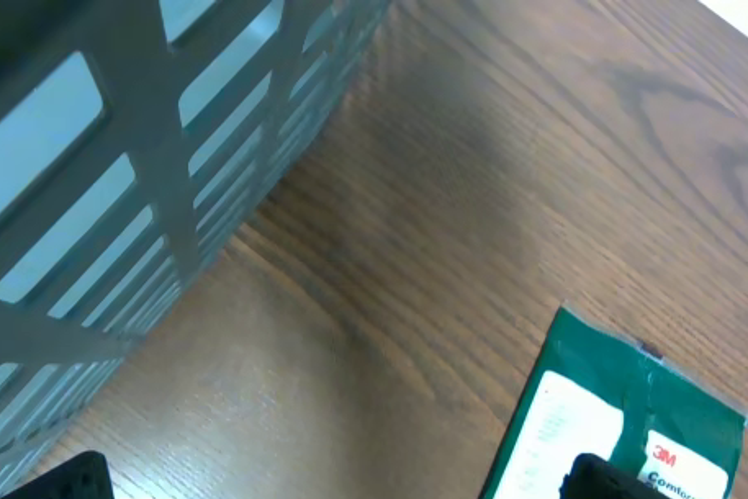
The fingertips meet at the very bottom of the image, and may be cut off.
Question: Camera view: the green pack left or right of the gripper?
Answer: right

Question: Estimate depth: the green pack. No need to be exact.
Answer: around 30 centimetres

